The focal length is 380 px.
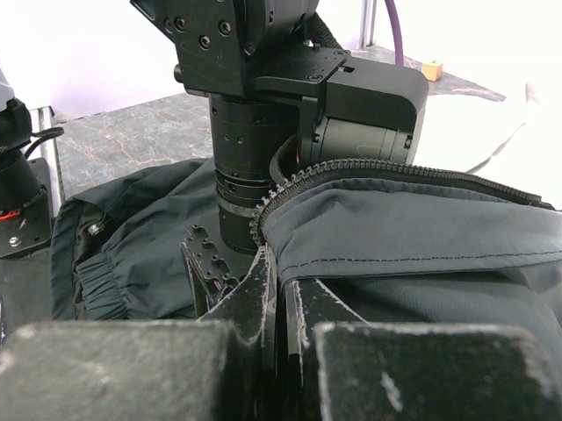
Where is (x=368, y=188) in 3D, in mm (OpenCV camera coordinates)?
(34, -9, 148)

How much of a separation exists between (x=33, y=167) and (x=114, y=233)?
0.24 meters

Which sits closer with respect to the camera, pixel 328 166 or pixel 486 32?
pixel 328 166

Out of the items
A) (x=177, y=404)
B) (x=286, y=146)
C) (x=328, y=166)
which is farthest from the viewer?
(x=286, y=146)

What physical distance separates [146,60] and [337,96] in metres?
0.67

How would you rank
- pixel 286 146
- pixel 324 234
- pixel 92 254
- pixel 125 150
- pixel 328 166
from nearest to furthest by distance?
pixel 324 234 < pixel 328 166 < pixel 286 146 < pixel 92 254 < pixel 125 150

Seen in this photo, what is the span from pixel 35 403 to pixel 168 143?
581 mm

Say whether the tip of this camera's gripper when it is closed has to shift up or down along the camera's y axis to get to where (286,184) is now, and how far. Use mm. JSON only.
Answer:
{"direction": "up", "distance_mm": 27}

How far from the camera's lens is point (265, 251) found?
0.13 meters

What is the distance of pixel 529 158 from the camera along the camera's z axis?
46.3 cm

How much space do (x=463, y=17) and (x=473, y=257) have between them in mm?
721

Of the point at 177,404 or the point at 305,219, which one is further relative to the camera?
the point at 305,219

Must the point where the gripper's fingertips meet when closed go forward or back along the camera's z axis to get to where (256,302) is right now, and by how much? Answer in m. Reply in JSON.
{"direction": "back", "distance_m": 0.060}

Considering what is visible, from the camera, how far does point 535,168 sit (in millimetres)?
451

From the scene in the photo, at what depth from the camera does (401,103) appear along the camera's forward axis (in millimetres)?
164

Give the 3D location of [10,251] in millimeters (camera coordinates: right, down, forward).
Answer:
(-285, 43, 402)

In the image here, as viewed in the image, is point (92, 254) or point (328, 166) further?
point (92, 254)

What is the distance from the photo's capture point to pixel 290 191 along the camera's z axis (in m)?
0.14

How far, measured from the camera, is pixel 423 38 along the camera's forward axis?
30.95 inches

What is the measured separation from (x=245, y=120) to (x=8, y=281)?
33.0cm

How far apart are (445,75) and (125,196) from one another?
0.63 m

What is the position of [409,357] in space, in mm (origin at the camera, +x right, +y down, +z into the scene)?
(11, 13, 32)

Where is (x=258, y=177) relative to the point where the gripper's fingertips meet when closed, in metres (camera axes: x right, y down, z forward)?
(-0.014, -0.036, 0.069)

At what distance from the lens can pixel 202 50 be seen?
172mm

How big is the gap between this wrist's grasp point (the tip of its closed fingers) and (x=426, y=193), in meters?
0.06

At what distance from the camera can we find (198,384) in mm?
31

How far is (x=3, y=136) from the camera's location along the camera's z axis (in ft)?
1.29
